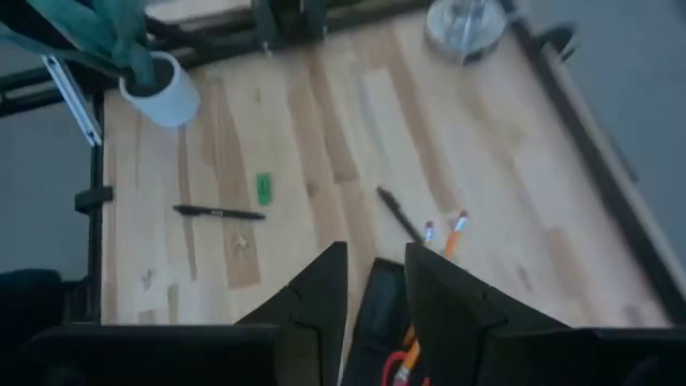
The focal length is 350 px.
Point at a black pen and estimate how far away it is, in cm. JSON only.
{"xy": [187, 209], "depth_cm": 52.4}
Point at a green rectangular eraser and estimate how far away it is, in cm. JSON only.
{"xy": [263, 178], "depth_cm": 53.3}
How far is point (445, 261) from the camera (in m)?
0.090
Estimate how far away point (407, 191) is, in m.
0.512
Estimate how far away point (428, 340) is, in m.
0.086
